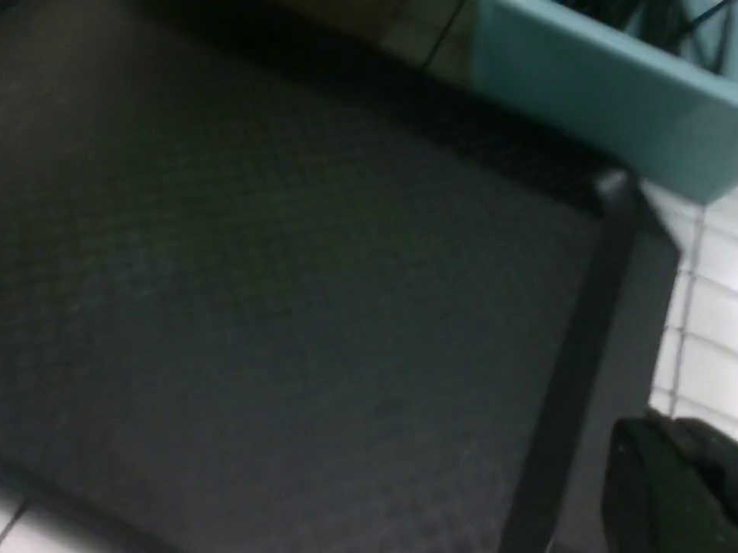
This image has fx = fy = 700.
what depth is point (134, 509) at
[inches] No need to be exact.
10 inches.
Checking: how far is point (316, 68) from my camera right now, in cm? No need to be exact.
42 centimetres.
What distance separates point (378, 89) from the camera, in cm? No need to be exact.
41 centimetres.
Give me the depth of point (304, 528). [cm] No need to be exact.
27 centimetres.
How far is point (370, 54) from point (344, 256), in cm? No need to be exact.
14 centimetres.
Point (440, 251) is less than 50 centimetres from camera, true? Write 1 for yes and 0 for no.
1
